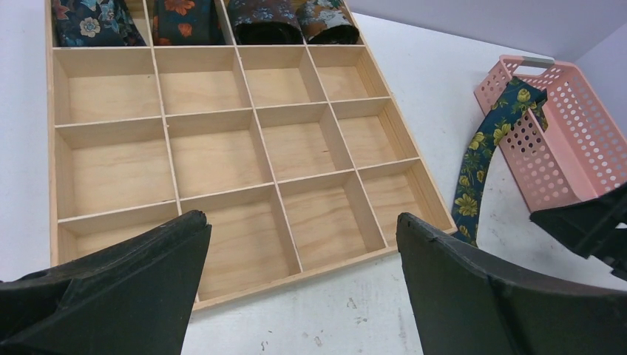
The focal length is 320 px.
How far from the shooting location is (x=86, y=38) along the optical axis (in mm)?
388

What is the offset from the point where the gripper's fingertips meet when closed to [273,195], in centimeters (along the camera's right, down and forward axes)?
(-4.1, 0.0, 24.0)

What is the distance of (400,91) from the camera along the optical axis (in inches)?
22.93

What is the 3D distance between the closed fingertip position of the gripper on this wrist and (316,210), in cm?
27.9

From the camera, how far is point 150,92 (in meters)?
0.431

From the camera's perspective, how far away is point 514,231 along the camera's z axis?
0.513 metres

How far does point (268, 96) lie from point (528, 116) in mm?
429

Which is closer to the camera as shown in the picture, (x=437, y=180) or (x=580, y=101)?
(x=437, y=180)

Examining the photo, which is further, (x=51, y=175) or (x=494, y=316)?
(x=51, y=175)

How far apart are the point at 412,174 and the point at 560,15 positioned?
56.6cm

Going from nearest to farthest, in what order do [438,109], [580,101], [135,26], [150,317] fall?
[150,317] → [135,26] → [438,109] → [580,101]

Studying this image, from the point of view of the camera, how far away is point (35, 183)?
350 mm

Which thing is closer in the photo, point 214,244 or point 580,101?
point 214,244

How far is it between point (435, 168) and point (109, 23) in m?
0.506

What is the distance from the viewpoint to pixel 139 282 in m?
0.091

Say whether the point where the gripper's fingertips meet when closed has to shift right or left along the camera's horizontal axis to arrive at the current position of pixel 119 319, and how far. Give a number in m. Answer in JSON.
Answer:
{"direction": "left", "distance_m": 0.045}

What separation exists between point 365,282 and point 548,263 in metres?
0.325

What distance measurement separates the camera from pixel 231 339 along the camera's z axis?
33.9cm

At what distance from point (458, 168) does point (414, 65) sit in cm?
22.8

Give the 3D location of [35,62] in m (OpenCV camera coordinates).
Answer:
(-0.359, -0.154, 0.410)

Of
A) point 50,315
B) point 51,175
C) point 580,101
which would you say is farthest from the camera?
point 580,101

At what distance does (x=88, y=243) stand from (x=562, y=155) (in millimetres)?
802

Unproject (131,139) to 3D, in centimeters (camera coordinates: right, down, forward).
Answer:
(-22.2, -5.2, 39.1)

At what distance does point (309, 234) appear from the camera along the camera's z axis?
1.347 ft

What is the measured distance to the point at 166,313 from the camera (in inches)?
4.21

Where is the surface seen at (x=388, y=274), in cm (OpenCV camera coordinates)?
(10.1, 12.2, 42.1)

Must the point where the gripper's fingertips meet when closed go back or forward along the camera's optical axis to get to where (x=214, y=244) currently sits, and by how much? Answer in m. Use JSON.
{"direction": "forward", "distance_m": 0.223}
